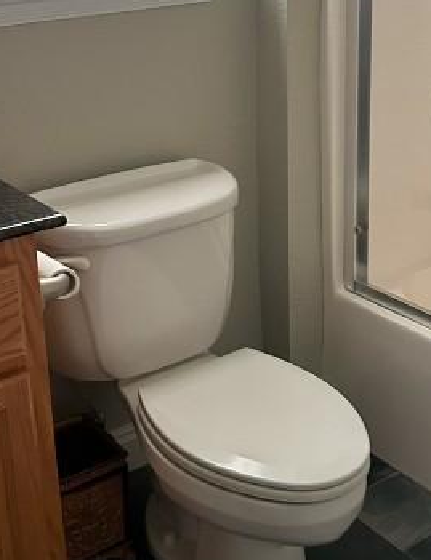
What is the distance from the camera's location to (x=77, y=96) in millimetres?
1945

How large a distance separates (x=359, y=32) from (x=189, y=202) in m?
0.59

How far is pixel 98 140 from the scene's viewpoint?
78.8 inches

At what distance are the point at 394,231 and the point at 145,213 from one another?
0.82 metres

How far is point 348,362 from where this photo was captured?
231 centimetres

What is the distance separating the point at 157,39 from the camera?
78.7 inches

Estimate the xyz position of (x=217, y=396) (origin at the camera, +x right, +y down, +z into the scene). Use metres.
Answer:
(0.00, 0.22, 1.83)

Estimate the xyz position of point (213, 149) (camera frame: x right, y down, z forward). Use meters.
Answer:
(0.00, -0.30, 2.17)

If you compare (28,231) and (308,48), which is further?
(308,48)

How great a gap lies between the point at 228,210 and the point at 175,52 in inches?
15.3

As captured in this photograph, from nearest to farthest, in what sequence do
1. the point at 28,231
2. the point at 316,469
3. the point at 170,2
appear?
the point at 28,231 < the point at 316,469 < the point at 170,2

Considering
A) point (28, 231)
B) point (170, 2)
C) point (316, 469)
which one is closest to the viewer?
point (28, 231)

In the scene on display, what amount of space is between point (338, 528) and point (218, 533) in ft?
0.89

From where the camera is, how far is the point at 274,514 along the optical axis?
161 cm

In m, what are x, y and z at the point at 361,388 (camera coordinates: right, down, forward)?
(0.34, 0.25, 2.29)

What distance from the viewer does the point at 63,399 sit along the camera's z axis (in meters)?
2.11

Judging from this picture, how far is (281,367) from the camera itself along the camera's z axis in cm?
192

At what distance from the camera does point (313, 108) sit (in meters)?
2.13

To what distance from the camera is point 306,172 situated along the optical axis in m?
2.19

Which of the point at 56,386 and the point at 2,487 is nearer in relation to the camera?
the point at 2,487

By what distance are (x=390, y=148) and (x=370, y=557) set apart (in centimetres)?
94

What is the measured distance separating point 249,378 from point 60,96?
0.67 m
